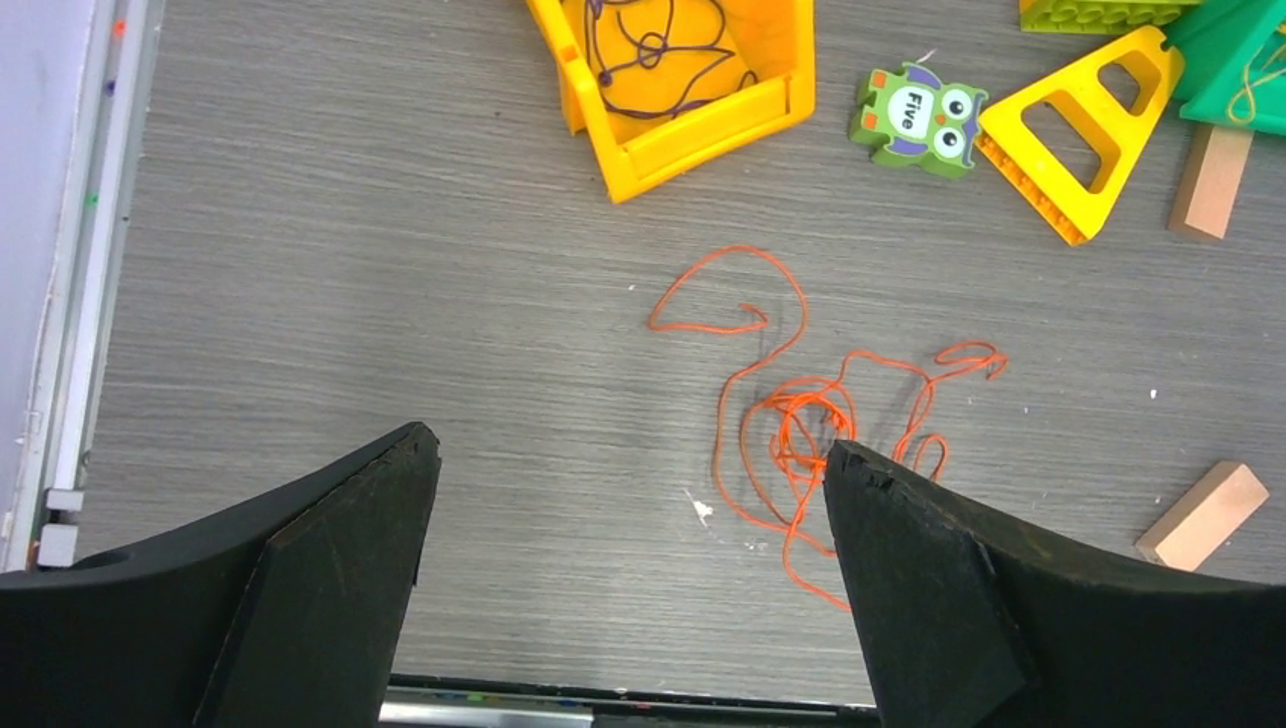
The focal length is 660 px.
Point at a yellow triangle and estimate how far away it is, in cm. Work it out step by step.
Position in the image: (1113, 128)
Edge pixels: (1019, 192), (1170, 49)
Apparent size = √((1170 − 1019)² + (192 − 49)²) = 208 px
Actual size ≈ 12.2 cm
Depth = focal length × actual size ÷ apparent size = 660 × 12.2 ÷ 208 = 38.7 cm
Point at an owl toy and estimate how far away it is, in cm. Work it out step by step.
Position in the image: (918, 112)
Edge pixels: (858, 105), (978, 131)
Apparent size = √((978 − 858)² + (131 − 105)²) = 123 px
Actual size ≈ 7.0 cm
Depth = focal length × actual size ÷ apparent size = 660 × 7.0 ÷ 123 = 37.6 cm
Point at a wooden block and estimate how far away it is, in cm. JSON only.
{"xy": [1226, 496], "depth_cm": 36.9}
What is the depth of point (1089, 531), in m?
0.376
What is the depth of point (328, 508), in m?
0.095
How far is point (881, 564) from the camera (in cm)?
11.0
